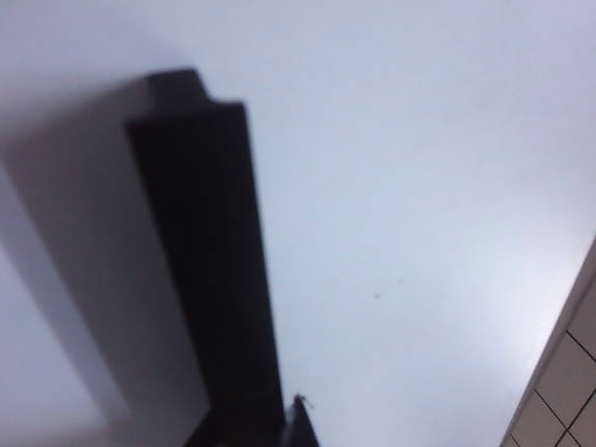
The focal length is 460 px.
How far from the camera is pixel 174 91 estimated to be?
0.06m

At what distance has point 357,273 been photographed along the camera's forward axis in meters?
0.10

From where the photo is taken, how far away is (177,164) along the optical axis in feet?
0.19

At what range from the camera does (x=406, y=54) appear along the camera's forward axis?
7.4cm

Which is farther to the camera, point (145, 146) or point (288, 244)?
point (288, 244)

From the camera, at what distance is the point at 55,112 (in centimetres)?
6.1

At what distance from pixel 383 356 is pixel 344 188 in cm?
5.4

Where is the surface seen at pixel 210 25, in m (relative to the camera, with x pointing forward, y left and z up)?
(0.062, 0.011, 0.026)

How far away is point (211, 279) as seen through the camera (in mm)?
66

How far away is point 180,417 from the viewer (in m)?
0.10

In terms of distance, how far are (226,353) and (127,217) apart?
0.03m

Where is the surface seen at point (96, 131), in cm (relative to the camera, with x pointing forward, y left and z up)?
(6.4, 2.7, 1.3)

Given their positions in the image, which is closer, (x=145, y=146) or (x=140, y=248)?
(x=145, y=146)

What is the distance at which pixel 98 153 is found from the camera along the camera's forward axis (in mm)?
66

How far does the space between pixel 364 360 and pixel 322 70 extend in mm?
74

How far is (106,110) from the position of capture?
0.06 metres

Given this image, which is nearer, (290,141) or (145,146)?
(145,146)

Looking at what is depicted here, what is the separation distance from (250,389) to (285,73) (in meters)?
0.05

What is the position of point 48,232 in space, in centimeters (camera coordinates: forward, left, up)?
(6.9, 3.7, -0.1)

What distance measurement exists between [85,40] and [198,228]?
27 mm
